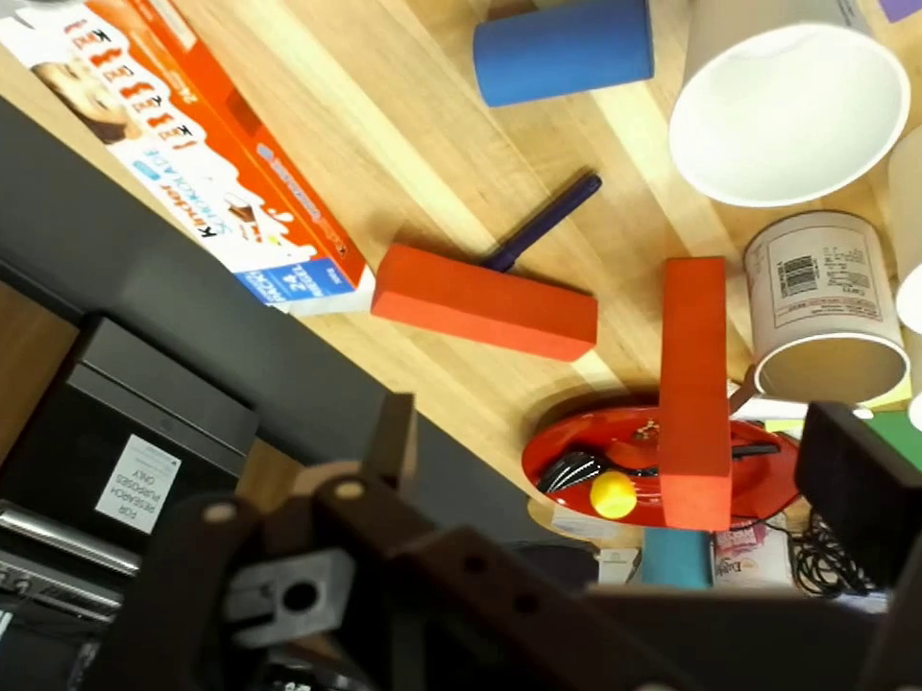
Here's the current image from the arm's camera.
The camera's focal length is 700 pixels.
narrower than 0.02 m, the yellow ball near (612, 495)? No
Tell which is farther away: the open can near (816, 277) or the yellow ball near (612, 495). The yellow ball is further away.
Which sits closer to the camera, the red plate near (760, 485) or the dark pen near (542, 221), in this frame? Should be the dark pen.
